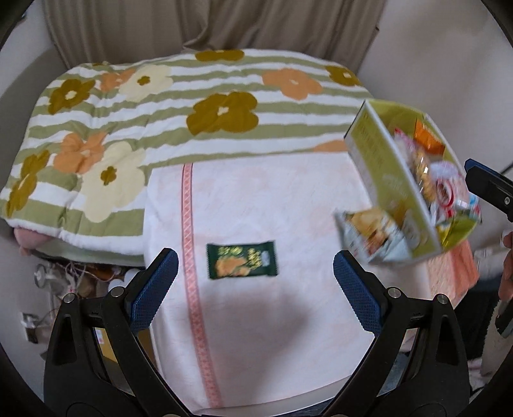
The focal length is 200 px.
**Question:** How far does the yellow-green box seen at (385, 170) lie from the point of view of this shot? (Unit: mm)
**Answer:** Approximately 292 mm.

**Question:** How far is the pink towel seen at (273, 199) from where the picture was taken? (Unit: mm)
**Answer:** It's about 331 mm away.

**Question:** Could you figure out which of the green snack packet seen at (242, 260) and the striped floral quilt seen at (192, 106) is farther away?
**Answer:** The striped floral quilt lies farther out.

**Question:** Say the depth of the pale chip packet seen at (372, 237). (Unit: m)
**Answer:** The pale chip packet seen at (372, 237) sits about 0.240 m away.

